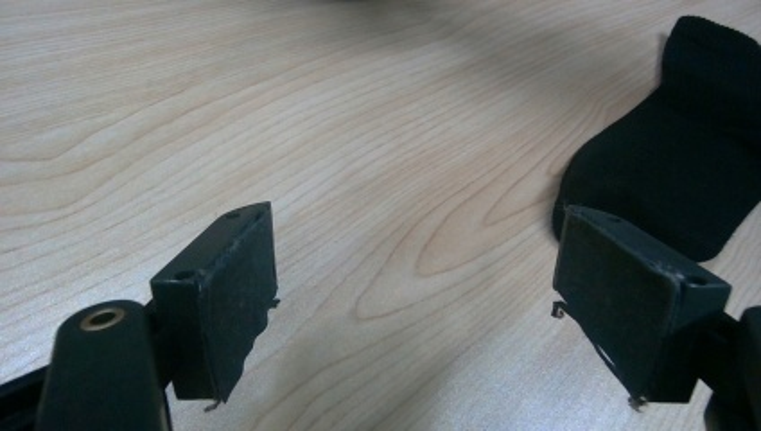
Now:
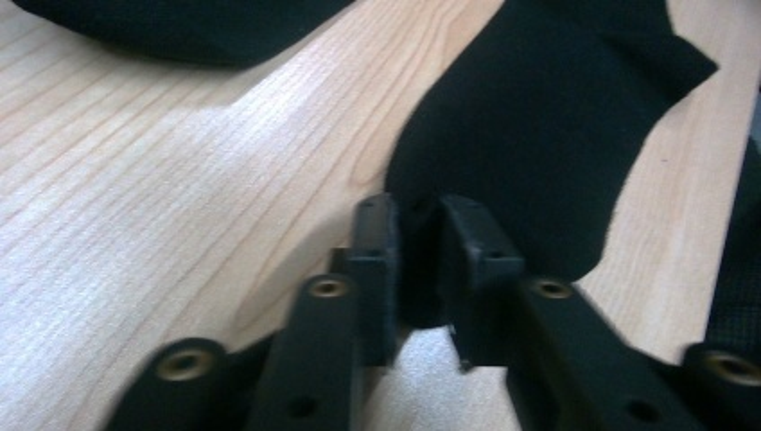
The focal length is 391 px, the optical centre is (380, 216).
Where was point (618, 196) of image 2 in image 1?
[738, 224]
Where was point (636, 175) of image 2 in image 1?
[754, 217]
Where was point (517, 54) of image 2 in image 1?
[655, 130]
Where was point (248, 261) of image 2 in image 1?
[491, 192]
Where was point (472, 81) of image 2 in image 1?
[624, 138]
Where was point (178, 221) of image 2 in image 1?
[455, 165]
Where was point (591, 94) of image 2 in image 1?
[712, 161]
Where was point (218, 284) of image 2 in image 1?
[475, 198]
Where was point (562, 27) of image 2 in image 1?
[688, 121]
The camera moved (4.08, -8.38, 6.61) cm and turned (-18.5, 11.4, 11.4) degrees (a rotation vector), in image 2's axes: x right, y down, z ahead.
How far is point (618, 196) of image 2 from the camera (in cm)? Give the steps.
Match in image 1: (738, 224)
Lens distortion: small
Corrected for the turn = (738, 224) rotated by (18.5, -11.4, -11.4) degrees = (618, 43)
Disparity in y = 43 - 196 = -153 px
Pixels from centre = 43 - 216 = -173 px
Depth = (focal length × move down - pixels from centre × move ahead) / disparity = (391 × (-8.38) - (-173) × 6.61) / (-153) = (-3276.58 - (-1143.53)) / (-153) = -2133.05 / (-153) = 13.9 cm
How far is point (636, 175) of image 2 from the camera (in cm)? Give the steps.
Match in image 1: (754, 217)
Lens distortion: small
Corrected for the turn = (754, 217) rotated by (18.5, -11.4, -11.4) degrees = (631, 34)
Disparity in y = 34 - 175 = -141 px
Pixels from centre = 34 - 216 = -182 px
Depth = (focal length × move down - pixels from centre × move ahead) / disparity = (391 × (-8.38) - (-182) × 6.61) / (-141) = (-3276.58 - (-1203.02)) / (-141) = -2073.56 / (-141) = 14.7 cm
